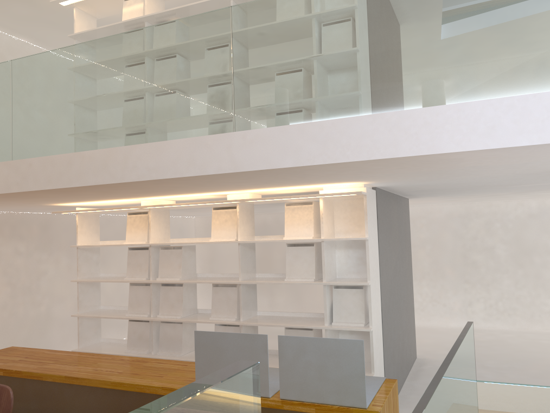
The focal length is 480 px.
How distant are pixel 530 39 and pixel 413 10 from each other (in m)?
0.56

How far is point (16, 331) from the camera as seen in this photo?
548cm

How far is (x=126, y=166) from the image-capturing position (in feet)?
9.59

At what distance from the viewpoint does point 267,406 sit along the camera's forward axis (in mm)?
2557

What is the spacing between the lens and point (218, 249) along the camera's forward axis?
28.8 feet

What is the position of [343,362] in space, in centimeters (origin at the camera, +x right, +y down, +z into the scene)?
(34, 78, 240)

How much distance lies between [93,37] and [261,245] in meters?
4.63

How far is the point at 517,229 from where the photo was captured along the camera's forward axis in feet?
22.5

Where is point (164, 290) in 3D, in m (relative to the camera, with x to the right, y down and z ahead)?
(-0.99, 0.75, 4.32)

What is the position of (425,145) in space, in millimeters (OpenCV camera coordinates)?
(699, -285, 2233)

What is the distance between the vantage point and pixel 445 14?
232cm

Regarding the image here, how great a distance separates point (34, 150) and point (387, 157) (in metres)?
2.48

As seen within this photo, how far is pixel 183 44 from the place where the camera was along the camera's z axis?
2921 millimetres

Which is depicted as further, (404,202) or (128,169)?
(404,202)

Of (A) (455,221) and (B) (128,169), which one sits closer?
(B) (128,169)

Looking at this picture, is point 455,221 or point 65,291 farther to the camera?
point 455,221

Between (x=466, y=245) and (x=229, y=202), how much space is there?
461 cm

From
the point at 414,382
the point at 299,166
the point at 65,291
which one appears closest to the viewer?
the point at 299,166

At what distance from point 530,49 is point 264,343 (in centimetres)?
192

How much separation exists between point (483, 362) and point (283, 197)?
3220mm

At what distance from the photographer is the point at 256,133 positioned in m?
2.58

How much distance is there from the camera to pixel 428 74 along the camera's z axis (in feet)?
7.69

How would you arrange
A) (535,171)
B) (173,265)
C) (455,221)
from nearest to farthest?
(535,171), (173,265), (455,221)
